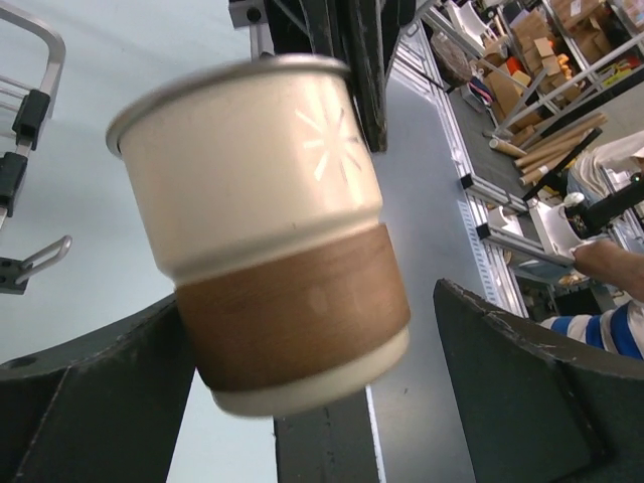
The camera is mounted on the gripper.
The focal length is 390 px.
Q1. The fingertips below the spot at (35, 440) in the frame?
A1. No

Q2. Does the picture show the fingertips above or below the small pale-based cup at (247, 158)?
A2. Below

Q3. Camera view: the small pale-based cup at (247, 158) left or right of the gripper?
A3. Left

